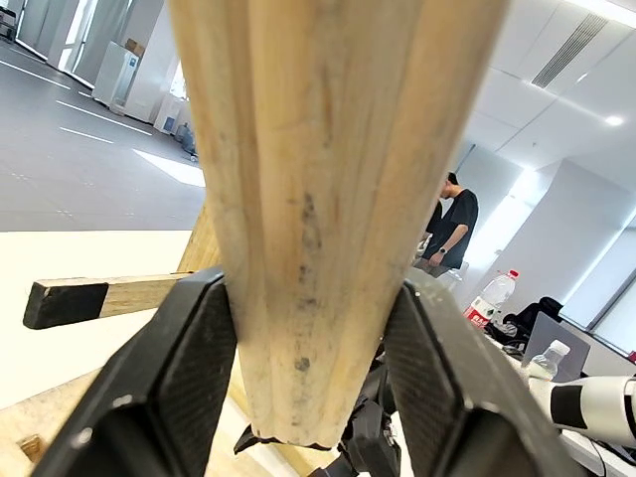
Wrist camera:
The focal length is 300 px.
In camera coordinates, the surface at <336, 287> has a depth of 0.067 m.
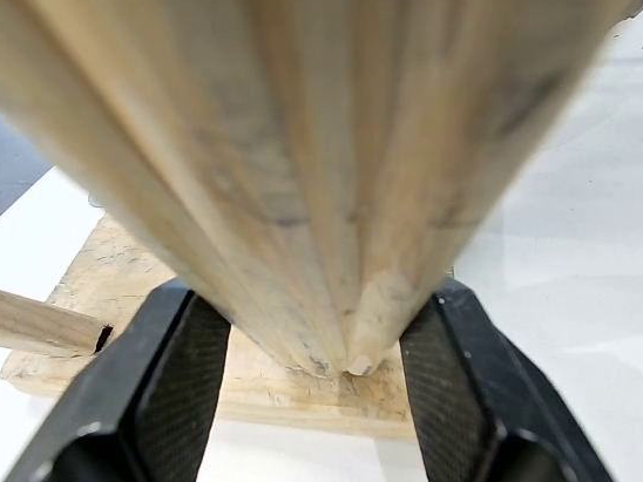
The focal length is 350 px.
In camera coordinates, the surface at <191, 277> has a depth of 0.064 m.
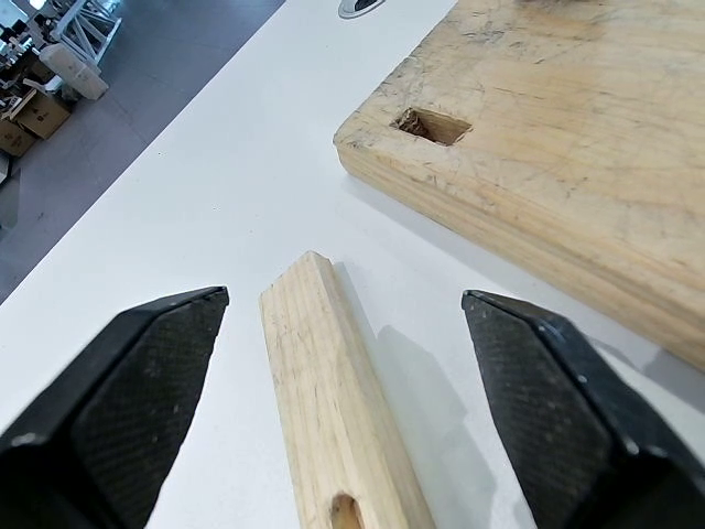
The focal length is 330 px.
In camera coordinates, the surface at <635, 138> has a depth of 0.103 m.
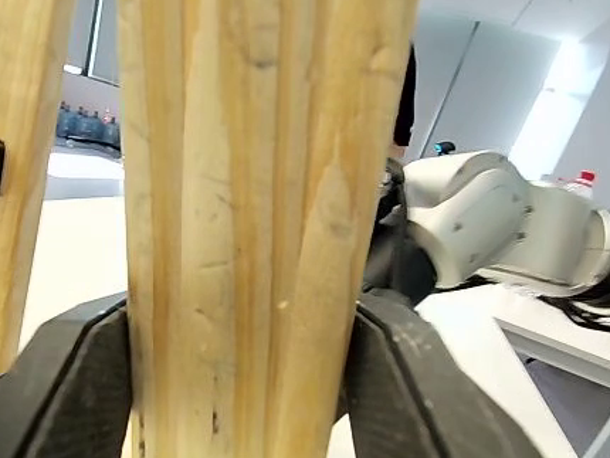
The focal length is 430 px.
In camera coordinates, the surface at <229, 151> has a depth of 0.070 m.
